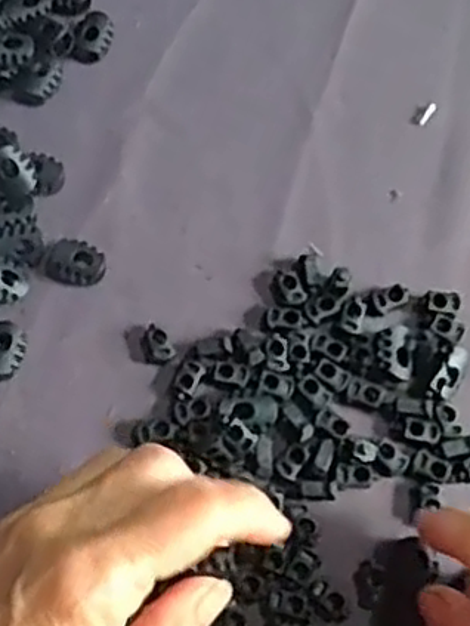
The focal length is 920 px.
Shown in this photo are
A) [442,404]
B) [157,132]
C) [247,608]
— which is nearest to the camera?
[247,608]

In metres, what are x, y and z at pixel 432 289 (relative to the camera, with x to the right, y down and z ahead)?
(0.077, -0.009, 0.374)

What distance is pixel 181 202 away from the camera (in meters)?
0.38

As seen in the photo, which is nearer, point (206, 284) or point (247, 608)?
point (247, 608)

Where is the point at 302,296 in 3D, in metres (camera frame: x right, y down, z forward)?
(0.026, -0.006, 0.364)

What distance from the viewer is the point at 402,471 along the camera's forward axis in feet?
1.13

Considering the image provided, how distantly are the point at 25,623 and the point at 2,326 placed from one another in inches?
5.48

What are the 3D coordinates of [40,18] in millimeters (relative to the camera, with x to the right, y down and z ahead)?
(-85, -129, 396)

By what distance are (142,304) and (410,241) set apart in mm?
112

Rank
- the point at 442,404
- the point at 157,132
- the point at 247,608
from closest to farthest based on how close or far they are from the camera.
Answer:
the point at 247,608 < the point at 442,404 < the point at 157,132

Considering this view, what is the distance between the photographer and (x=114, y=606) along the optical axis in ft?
0.78

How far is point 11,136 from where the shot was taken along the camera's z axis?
14.91 inches

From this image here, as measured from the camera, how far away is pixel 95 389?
1.139 feet

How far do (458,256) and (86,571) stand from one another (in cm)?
21.6

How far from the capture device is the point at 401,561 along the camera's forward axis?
329 millimetres

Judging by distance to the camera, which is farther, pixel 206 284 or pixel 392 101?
pixel 392 101

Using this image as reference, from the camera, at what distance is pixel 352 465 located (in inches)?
13.40

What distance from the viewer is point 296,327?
1.177 ft

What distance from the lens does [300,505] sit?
33.4cm

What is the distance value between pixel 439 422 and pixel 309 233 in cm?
9.0

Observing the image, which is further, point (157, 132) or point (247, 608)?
point (157, 132)

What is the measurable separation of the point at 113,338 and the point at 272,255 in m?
0.07

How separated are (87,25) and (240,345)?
0.16 m
